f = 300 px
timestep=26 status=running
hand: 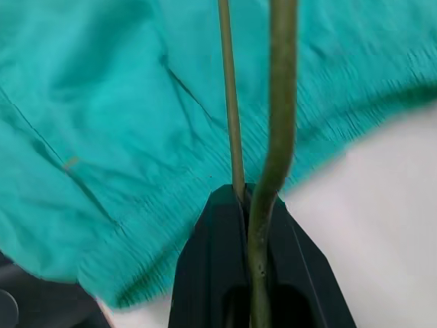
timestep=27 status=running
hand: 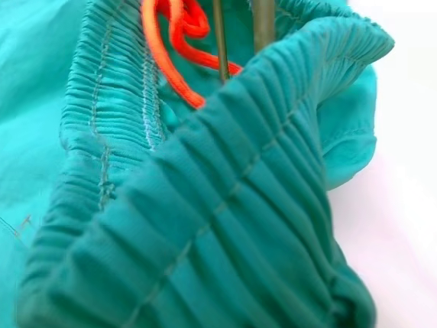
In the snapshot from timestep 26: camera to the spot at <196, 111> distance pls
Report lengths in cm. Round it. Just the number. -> 14
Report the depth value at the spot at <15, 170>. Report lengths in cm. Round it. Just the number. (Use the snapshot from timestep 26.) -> 13
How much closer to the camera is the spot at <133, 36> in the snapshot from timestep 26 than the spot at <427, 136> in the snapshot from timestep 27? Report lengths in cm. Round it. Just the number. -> 4
